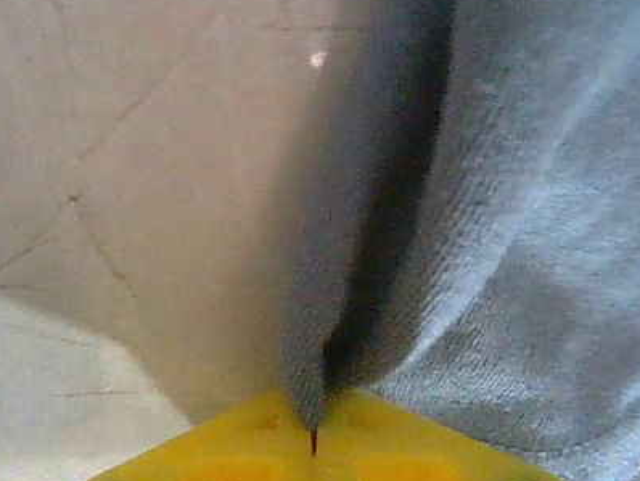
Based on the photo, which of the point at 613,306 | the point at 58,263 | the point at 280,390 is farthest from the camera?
the point at 613,306

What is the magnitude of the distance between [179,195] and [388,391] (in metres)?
0.051

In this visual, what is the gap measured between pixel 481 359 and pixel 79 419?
0.061 meters

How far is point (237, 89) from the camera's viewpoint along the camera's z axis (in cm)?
6.1

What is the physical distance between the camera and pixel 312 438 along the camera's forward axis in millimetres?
76

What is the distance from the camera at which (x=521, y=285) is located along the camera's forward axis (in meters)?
0.098

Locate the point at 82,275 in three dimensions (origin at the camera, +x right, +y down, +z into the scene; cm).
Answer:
(-2.6, 0.4, 7.0)

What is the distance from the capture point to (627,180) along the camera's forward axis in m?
0.091

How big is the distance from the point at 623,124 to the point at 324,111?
0.045m

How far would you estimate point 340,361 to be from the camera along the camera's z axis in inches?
3.66

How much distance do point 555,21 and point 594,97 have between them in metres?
0.016

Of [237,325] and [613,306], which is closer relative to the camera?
[237,325]

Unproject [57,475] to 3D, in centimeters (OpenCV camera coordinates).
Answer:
(-3.8, 3.4, 9.4)

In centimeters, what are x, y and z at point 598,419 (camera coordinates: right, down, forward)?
(5.7, 3.6, 13.3)

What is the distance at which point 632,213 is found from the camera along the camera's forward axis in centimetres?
9.6

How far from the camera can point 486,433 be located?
0.120 m

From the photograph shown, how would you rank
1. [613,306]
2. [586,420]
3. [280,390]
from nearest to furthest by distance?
[280,390], [613,306], [586,420]

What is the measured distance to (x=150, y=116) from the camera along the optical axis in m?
0.060

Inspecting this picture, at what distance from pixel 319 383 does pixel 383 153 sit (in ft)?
0.113

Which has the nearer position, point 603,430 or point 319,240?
point 319,240

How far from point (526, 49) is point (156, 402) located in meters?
0.066

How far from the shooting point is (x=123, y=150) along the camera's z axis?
2.43 inches

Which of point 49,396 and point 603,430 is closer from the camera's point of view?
point 49,396
